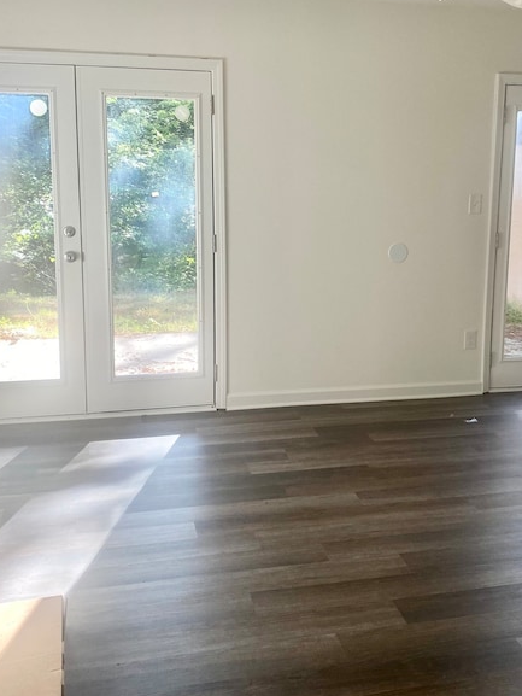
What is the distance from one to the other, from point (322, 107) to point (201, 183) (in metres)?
0.91

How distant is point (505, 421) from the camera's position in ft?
14.6

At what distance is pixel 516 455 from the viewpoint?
3900 mm

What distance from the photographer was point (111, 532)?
314 cm

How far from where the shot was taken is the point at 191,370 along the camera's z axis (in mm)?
4659

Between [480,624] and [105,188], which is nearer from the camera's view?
[480,624]

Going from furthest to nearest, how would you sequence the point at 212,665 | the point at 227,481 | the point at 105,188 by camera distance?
the point at 105,188, the point at 227,481, the point at 212,665

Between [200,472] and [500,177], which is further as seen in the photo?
[500,177]

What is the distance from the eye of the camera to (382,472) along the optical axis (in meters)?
3.72

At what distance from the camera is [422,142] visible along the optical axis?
4.58 metres

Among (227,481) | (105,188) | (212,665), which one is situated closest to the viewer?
(212,665)

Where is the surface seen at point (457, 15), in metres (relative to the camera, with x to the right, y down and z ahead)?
(1.27, -2.16, 4.44)

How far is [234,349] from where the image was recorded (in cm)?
466

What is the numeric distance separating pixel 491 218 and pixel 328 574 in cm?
294

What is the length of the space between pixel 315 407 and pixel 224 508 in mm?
1561

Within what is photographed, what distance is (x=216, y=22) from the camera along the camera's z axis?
4226 mm

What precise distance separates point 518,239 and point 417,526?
254 centimetres

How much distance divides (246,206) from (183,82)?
0.83 metres

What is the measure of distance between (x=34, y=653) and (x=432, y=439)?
9.79 ft

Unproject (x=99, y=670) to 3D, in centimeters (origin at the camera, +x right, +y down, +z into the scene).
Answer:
(-49, 98, 230)

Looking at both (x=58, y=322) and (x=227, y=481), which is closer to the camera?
(x=227, y=481)

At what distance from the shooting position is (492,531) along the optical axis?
3.08 metres

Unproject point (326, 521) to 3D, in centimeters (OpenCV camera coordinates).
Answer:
(29, 76, 321)
